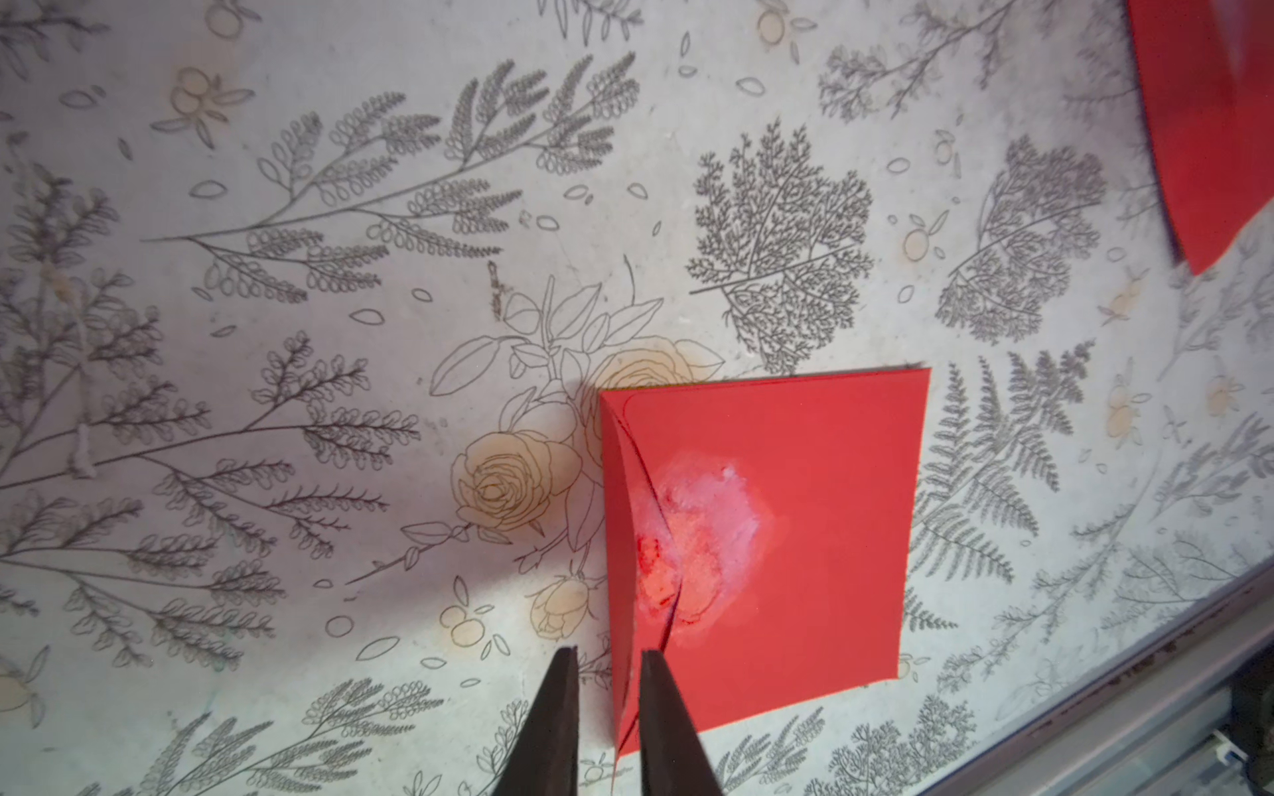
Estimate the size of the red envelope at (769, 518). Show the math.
Real span ≈ 10.7 cm
Opposite edges: (764, 380), (777, 707)
Apparent span = √((777 - 764)² + (707 - 380)²) = 327 px
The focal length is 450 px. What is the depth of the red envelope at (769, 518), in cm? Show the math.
Distance from the camera = focal length · real span / apparent span = 450 · 10.7 / 327 = 14.7 cm
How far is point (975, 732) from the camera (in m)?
0.186
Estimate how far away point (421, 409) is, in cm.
11.1
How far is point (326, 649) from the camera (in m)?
0.115
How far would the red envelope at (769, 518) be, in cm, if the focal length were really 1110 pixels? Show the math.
Distance from the camera = focal length · real span / apparent span = 1110 · 10.7 / 327 = 36.3 cm
